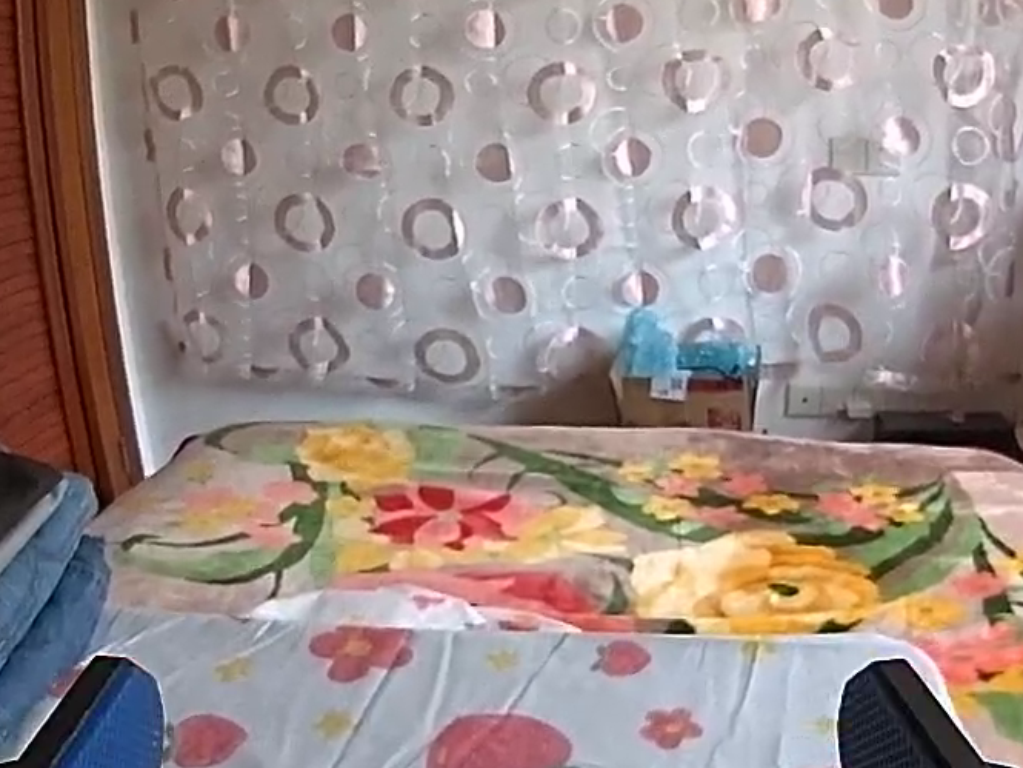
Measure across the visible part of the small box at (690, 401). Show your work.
True size ≈ 27.9 cm
Edges: (617, 401), (754, 401)
Apparent size = 754 - 617 = 137 px
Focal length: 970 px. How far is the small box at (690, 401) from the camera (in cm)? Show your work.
Depth = focal length × true size / apparent size = 970 × 27.9 / 137 = 197.5 cm
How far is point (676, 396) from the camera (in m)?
1.913
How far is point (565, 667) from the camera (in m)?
0.536
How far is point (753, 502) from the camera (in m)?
1.328
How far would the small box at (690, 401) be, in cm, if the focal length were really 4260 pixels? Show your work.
Depth = focal length × true size / apparent size = 4260 × 27.9 / 137 = 867.5 cm
